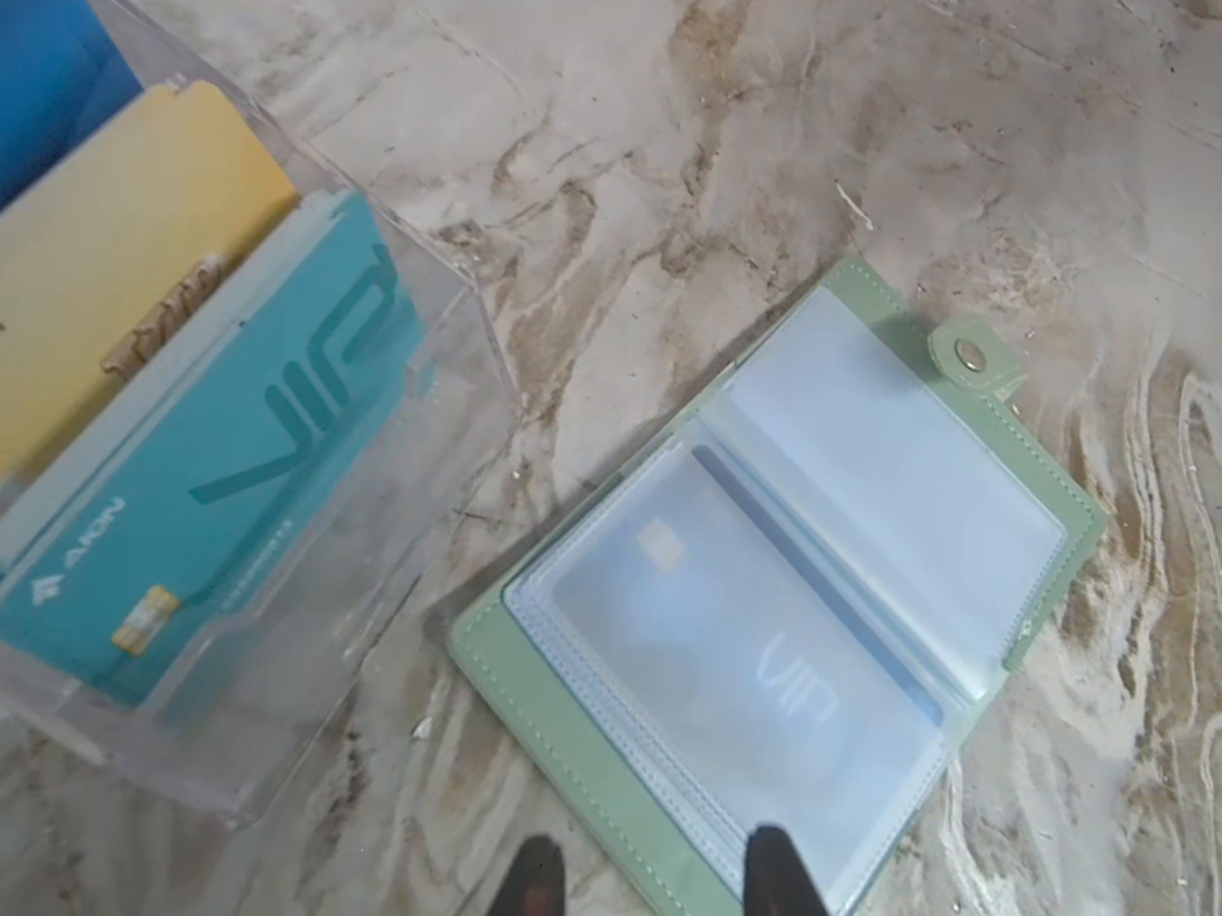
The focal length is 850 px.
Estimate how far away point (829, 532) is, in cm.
21.3
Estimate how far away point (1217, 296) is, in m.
0.300
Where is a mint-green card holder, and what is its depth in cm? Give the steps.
Pixel: (748, 651)
Opposite edges: (653, 438), (949, 758)
Size in the image = √((949 - 653)² + (758 - 438)²) = 436 px
Actual size ≈ 9.9 cm
Distance = focal length × actual size / size in the image = 850 × 9.9 / 436 = 19.3 cm
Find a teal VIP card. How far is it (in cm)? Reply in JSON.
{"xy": [167, 545], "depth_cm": 15.1}
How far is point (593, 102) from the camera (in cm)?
26.2
